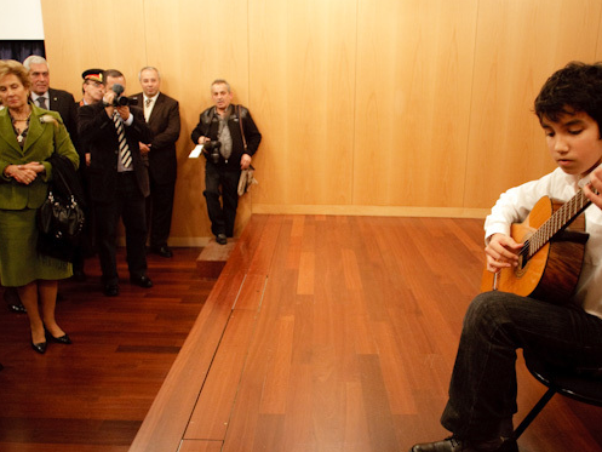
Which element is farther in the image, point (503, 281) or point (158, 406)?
point (158, 406)

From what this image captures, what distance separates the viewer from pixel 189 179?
5.57 meters

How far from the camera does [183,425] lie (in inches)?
74.4

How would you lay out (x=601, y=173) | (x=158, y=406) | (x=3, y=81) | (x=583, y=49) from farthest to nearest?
(x=583, y=49) → (x=3, y=81) → (x=158, y=406) → (x=601, y=173)

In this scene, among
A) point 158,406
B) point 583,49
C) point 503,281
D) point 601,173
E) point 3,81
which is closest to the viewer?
point 601,173

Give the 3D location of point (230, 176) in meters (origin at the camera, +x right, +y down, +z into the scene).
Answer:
(-0.70, -0.49, 5.17)

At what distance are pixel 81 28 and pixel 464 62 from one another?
3.82 m

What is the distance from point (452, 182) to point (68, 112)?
12.1ft

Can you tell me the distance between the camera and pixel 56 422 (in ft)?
8.40

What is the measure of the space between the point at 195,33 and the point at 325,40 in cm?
130

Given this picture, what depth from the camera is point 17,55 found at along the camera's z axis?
18.0 ft

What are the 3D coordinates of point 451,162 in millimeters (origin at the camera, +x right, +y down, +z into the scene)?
(1537, -638, 5208)

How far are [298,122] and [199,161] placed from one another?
1.15 m

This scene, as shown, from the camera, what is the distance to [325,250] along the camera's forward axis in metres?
4.04

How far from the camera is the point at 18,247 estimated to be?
2.95m

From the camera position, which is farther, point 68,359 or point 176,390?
point 68,359

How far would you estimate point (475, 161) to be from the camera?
17.0 feet

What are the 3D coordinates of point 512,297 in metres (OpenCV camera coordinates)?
(0.59, 0.20, 1.40)

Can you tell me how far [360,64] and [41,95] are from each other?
288 centimetres

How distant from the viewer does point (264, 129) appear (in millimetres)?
5345

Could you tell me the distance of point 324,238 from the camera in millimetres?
4398

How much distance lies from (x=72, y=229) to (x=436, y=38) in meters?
3.79

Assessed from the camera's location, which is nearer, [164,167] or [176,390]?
[176,390]
